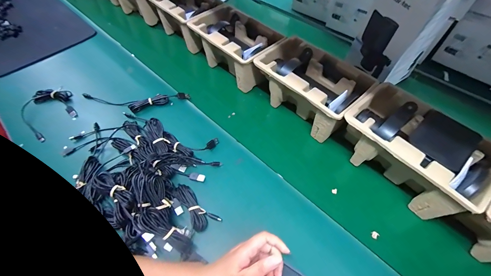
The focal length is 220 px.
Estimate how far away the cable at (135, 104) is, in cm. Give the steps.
Opposite edges: (84, 97), (190, 96)
True size ≈ 25.6 cm
Size in pixels = √((190 - 84)² + (97 - 96)²) = 106 px
Depth = focal length · true size / size in pixels = 220 · 25.6 / 106 = 53.1 cm
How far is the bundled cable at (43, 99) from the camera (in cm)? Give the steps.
Opposite edges: (26, 125), (72, 92)
True size ≈ 13.3 cm
Size in pixels = √((72 - 26)² + (125 - 92)²) = 57 px
Depth = focal length · true size / size in pixels = 220 · 13.3 / 57 = 51.3 cm
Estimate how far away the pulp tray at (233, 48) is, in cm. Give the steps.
Opposite edges: (187, 22), (284, 37)
True size ≈ 25.7 cm
Size in pixels = √((284 - 187)² + (37 - 22)²) = 98 px
Depth = focal length · true size / size in pixels = 220 · 25.7 / 98 = 57.7 cm
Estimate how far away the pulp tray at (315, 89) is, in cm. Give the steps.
Opposite edges: (254, 58), (341, 125)
True size ≈ 24.5 cm
Size in pixels = √((341 - 254)² + (125 - 58)²) = 110 px
Depth = focal length · true size / size in pixels = 220 · 24.5 / 110 = 49.0 cm
